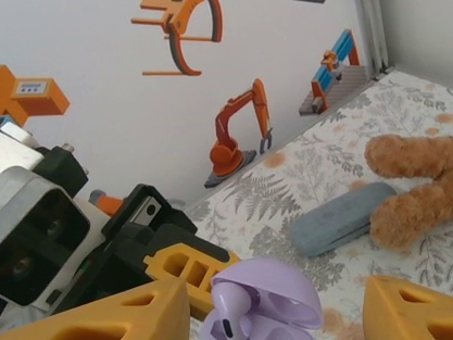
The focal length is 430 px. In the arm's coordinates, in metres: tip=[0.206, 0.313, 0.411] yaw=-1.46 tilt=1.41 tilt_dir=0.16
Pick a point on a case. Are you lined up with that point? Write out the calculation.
Case: at (268, 339)
Going straight down, the gripper lands: below the image
Error right in the image ≈ -0.024 m
Error up in the image ≈ 0.032 m
Image right, in the arm's axes = (cos(yaw), sin(yaw)) = (cos(-1.46), sin(-1.46)) = (0.111, -0.994)
Image up, in the arm's axes = (-sin(yaw), cos(yaw)) = (0.994, 0.111)
Move = error right × image right + error up × image up = -0.024 × (0.111, -0.994) + 0.032 × (0.994, 0.111) = (0.029, 0.027) m
Target = tip + move = (0.206, 0.313) + (0.029, 0.027) = (0.235, 0.340) m
Length of the move = √(0.029² + 0.027²) = 0.040 m
Lined up (within 0.02 m)? 0.040 ≥ 0.02, so no
